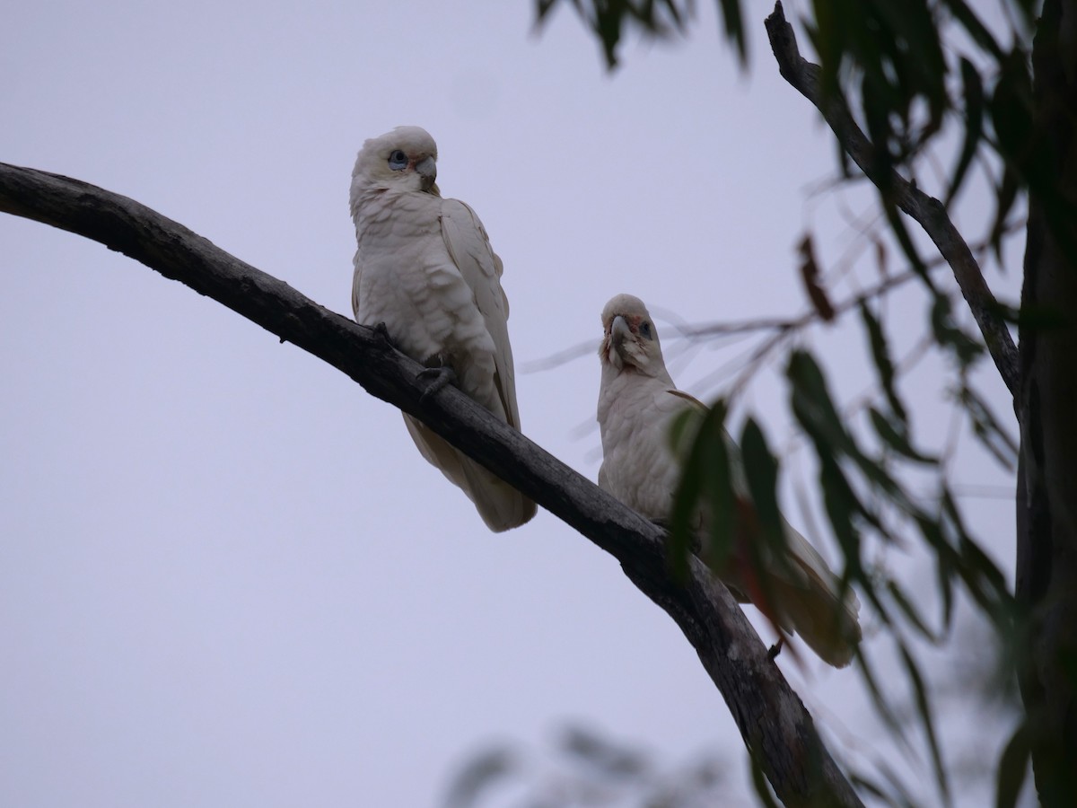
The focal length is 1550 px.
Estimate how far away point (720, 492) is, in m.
0.846
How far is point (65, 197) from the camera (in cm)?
106.8
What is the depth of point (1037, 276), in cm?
85.4
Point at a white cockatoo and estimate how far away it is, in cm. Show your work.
Position in the image: (435, 297)
Endpoints: (383, 136), (510, 527)
Span in the image = √((510 − 383)² + (527 − 136)²) = 411 px
Actual span ≈ 35.0 cm
Distance = focal length × actual span ÷ span in the image = 1550 × 35.0 ÷ 411 = 132.0 cm
